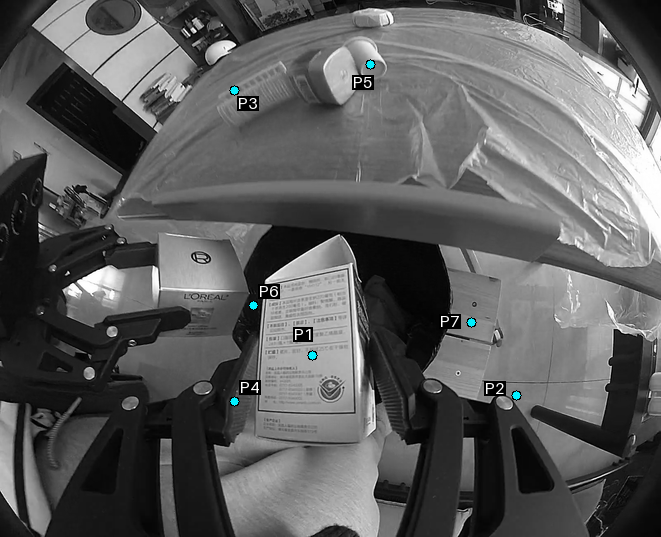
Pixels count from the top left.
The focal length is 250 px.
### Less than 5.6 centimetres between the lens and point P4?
no

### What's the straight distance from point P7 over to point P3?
About 48.5 centimetres, straight-line.

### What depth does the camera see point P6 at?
28.8 centimetres.

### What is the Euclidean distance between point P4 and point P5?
Roughly 23.5 centimetres.

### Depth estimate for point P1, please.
9.5 centimetres or so.

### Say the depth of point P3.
Its depth is about 17.7 centimetres.

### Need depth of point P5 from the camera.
Close to 14.8 centimetres.

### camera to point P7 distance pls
Somewhere near 39.4 centimetres.

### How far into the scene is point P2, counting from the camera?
The depth is 64.2 centimetres.

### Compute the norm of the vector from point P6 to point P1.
Roughly 20.7 centimetres in a straight line.

